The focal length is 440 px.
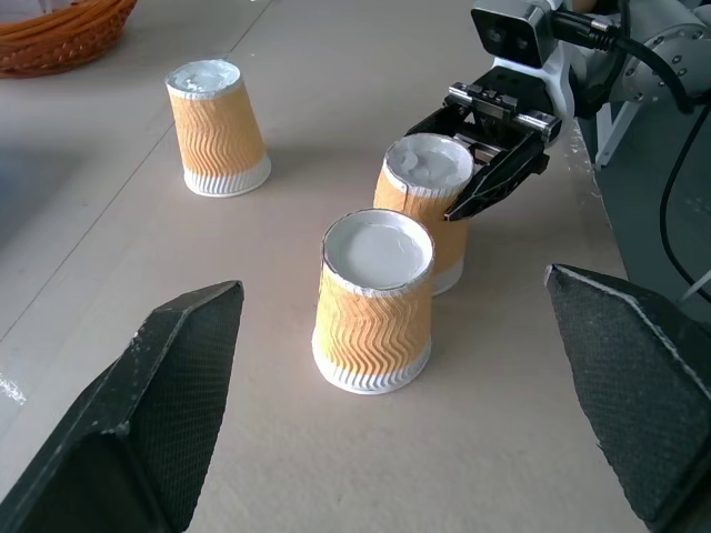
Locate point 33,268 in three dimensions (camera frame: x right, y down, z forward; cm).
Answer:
(-22.0, -0.1, 29.6)

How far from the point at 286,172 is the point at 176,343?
0.306m

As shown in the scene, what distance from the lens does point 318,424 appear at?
23.0 cm

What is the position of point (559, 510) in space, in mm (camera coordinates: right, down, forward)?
(96, 114, 205)

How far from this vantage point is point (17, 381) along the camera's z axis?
9.63 inches

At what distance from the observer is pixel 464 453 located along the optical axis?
0.727 feet

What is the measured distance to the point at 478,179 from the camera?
0.766 feet

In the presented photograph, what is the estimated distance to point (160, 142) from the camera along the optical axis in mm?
384

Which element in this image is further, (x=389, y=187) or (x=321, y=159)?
(x=321, y=159)

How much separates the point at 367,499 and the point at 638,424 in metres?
0.169

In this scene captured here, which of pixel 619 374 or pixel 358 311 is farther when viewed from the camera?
pixel 358 311

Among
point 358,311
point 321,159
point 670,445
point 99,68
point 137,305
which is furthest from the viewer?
point 99,68

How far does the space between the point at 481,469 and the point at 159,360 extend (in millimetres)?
199

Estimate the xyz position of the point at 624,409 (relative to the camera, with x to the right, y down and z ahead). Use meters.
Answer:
(0.045, 0.023, 0.072)

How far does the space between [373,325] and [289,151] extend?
0.735 ft

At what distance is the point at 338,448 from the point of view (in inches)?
8.78

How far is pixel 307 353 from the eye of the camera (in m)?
0.254

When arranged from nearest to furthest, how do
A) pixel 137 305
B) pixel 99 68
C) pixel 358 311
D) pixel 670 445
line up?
pixel 670 445
pixel 358 311
pixel 137 305
pixel 99 68

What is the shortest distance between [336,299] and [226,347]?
0.374 feet

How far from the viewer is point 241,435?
0.226m

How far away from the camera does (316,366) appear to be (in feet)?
0.818

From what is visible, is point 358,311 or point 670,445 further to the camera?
point 358,311

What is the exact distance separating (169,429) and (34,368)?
0.807 ft
